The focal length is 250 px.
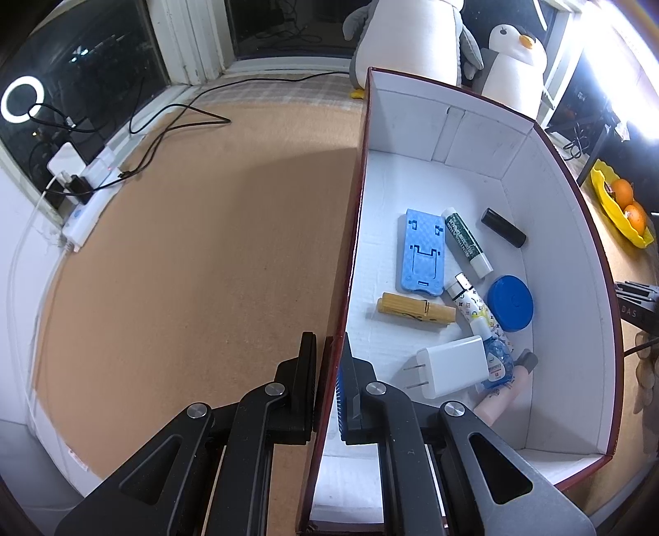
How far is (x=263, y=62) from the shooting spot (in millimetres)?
388

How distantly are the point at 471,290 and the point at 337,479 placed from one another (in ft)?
0.570

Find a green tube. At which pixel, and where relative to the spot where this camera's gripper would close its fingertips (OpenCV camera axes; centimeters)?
[466, 241], offset (12.4, -6.3, 6.5)

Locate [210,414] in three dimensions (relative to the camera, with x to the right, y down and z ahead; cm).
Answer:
(-3.6, 4.4, 6.5)

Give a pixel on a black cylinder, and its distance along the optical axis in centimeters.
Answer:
(503, 227), 20.5 centimeters

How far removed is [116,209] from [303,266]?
0.268 m

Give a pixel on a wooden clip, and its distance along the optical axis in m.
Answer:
[416, 309], 0.172 m

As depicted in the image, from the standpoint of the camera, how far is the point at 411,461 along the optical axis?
0.048m

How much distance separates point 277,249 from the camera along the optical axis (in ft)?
0.685

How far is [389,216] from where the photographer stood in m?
0.220

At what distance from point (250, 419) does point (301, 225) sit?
176 millimetres

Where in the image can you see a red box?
(486, 173)

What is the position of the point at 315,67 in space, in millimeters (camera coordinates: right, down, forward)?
(-18, -407, 377)

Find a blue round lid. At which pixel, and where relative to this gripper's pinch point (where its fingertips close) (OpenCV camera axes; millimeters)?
[511,303], offset (158, -10, 41)

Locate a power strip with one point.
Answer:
[84,218]

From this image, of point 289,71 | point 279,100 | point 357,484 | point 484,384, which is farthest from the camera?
point 289,71

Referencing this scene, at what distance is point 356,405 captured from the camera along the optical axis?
0.075m

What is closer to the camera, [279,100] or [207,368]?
[207,368]

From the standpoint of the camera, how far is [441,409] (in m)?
0.067

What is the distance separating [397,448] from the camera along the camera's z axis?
0.053 m

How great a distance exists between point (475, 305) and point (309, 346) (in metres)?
0.144

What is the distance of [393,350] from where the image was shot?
17.2 cm

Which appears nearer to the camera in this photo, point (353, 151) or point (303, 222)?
point (303, 222)
